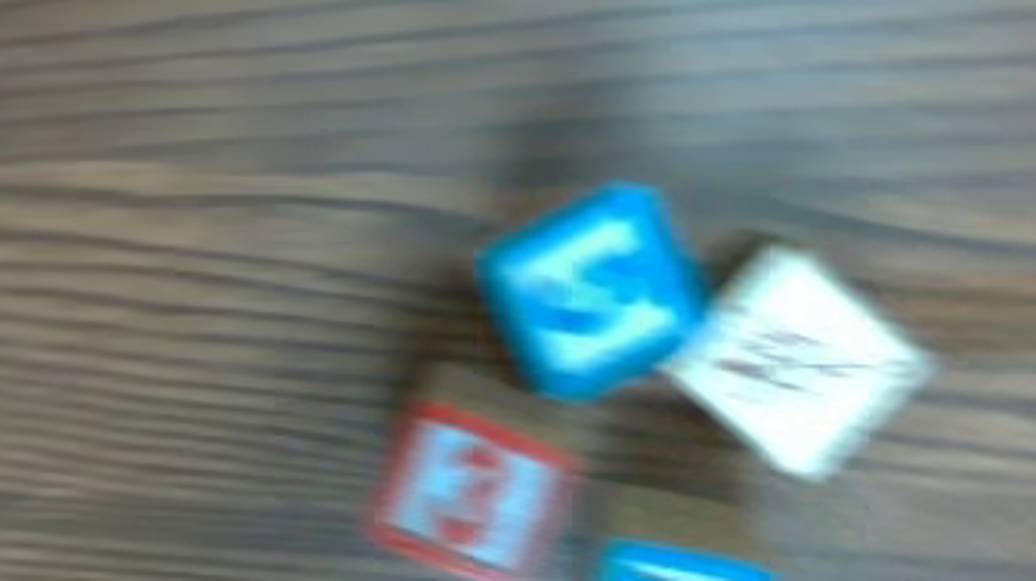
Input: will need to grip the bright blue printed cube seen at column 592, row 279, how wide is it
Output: Roughly 3.4 cm.
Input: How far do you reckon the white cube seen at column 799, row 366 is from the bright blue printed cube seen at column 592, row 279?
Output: Roughly 3.8 cm.
